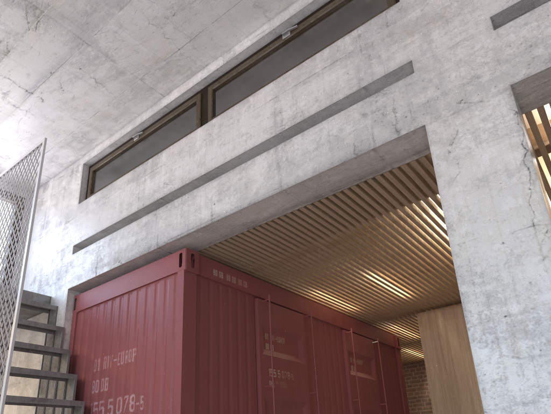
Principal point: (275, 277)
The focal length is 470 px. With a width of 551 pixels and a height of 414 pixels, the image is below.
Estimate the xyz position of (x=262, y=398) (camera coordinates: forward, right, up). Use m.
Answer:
(4.80, -0.13, -1.22)

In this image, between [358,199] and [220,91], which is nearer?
[358,199]

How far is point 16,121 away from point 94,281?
214 centimetres

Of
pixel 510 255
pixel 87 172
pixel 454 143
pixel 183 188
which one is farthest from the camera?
pixel 87 172

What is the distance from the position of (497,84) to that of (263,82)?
2.25m

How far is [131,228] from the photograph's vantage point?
500 centimetres

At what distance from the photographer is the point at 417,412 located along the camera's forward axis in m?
10.5

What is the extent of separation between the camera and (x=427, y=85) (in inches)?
125

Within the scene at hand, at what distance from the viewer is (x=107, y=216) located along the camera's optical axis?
539 cm

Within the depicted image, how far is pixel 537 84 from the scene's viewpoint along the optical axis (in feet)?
9.23

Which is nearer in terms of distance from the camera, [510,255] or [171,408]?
[510,255]

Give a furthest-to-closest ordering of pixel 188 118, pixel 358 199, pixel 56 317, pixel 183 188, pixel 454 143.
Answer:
pixel 56 317 > pixel 188 118 > pixel 183 188 > pixel 358 199 > pixel 454 143

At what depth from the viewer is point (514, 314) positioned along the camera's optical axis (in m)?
2.46

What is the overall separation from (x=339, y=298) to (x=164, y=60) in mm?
3526

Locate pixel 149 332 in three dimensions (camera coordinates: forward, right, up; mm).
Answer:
(4523, -1210, -523)

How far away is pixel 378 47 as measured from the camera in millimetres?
3528

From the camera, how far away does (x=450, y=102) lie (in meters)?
3.03

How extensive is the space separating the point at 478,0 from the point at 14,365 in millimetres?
6031

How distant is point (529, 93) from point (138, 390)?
3.87 m

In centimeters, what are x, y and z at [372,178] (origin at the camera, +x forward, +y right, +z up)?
(371, 76, 78)

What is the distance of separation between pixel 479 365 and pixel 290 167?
2.08m

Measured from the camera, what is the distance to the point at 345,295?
6.20m
